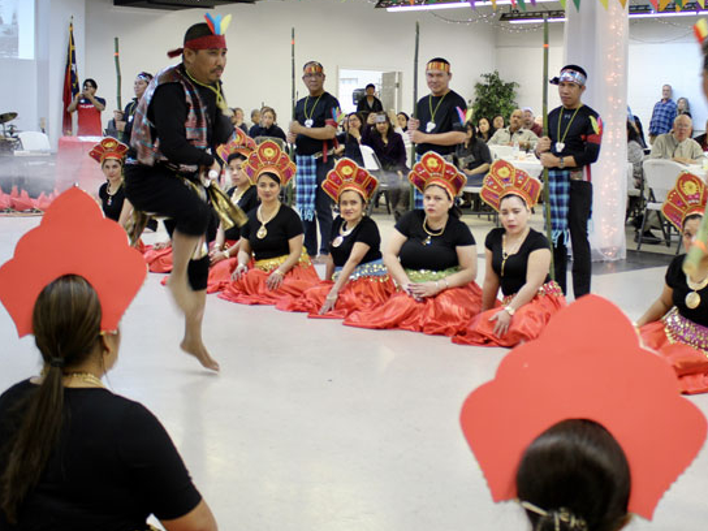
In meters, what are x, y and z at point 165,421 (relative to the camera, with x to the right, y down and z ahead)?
(-0.68, 0.57, 3.63)

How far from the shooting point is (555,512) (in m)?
1.14

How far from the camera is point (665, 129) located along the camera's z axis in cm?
1567

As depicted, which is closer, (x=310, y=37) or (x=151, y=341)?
(x=151, y=341)

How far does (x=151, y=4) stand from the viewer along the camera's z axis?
673 inches

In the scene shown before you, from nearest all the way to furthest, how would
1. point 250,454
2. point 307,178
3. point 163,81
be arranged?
point 250,454 < point 163,81 < point 307,178

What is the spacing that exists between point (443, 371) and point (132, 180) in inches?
62.2

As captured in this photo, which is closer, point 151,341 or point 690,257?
point 690,257

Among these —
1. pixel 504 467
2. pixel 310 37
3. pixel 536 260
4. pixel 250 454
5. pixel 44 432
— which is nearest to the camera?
pixel 504 467

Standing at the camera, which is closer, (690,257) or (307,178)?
(690,257)

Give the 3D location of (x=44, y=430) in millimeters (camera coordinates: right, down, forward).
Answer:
(-499, 267, 1633)

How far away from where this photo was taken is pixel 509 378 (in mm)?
1285

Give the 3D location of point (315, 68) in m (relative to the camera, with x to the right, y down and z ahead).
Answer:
(-0.29, -1.49, 7.44)

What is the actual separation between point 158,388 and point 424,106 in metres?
3.47

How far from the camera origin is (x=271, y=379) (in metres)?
4.26

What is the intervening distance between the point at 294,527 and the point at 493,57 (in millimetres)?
19584

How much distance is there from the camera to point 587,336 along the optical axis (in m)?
1.26

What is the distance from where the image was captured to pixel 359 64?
19429 millimetres

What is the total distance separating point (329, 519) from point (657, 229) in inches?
321

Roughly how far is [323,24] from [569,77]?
536 inches

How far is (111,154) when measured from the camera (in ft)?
24.7

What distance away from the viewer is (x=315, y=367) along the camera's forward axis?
447 cm

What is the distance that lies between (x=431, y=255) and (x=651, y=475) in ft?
13.7
